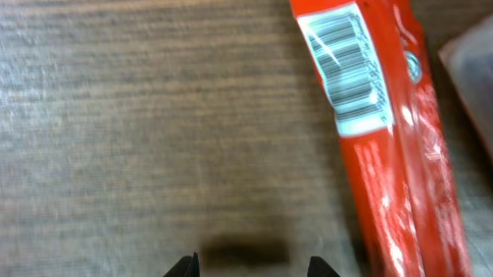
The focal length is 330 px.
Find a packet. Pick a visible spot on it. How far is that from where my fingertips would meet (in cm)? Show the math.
Where the fingertips would meet: pixel (252, 272), depth ≈ 9.5 cm
Packet: pixel (361, 30), depth ≈ 8.2 cm
Forward = object depth - fingertip depth = 8.2 - 9.5 = -1.3 cm
Right of the fingertips ≈ 2.7 cm
Down from the fingertips ≈ -6.5 cm
Straight-line distance = √(forward² + right² + down²) = √((-1.3)² + 2.7² + (-6.5)²) = 7.2 cm
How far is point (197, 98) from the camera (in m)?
0.093
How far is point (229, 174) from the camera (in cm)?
9.8
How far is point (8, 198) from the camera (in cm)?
9.4
